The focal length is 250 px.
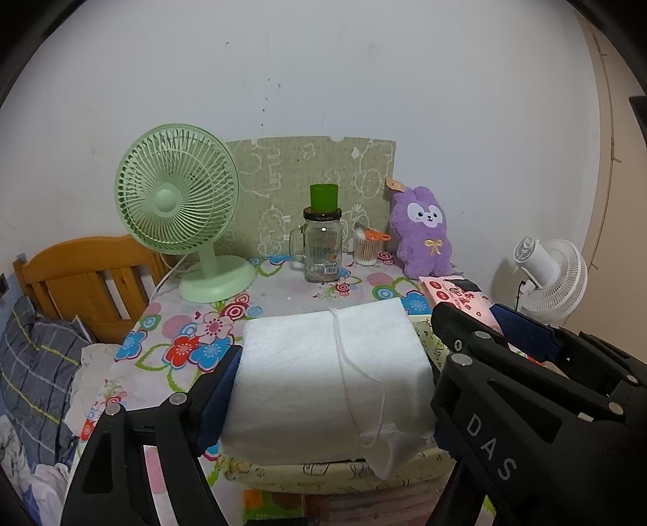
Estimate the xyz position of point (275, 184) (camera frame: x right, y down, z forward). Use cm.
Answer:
(-11.3, -22.0, 52.3)

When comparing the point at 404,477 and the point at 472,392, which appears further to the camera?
the point at 404,477

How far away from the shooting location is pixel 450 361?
0.06 m

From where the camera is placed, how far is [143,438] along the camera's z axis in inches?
2.17

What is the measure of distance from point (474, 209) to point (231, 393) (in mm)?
741

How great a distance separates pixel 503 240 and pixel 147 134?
953 mm

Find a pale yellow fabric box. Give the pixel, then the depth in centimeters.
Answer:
[324,474], 11.9 centimeters

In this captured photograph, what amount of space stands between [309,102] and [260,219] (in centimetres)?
29.6

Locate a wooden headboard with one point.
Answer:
[81, 279]

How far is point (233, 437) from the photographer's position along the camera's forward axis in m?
0.07

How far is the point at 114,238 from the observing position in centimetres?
48.0

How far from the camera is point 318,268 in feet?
1.56

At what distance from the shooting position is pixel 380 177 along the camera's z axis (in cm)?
54.0

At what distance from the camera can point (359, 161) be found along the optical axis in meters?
0.52

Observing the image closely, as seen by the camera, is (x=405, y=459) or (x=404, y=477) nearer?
(x=405, y=459)

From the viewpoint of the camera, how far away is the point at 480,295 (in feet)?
0.47

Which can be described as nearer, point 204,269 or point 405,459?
point 405,459

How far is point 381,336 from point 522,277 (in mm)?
767

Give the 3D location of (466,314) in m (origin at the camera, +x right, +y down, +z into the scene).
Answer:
(0.066, 0.015, 0.103)
